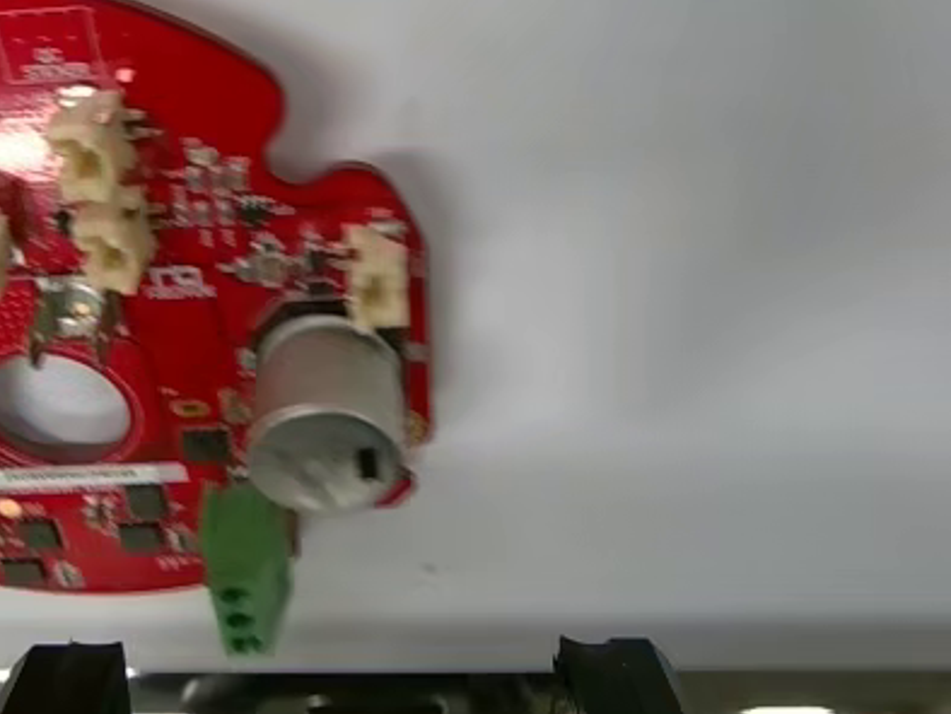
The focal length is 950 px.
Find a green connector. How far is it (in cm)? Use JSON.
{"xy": [244, 546], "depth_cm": 11.5}
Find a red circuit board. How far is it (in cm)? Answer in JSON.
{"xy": [228, 244], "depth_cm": 10.0}
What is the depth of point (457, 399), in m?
0.12
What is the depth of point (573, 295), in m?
0.12
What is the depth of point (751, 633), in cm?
13.9
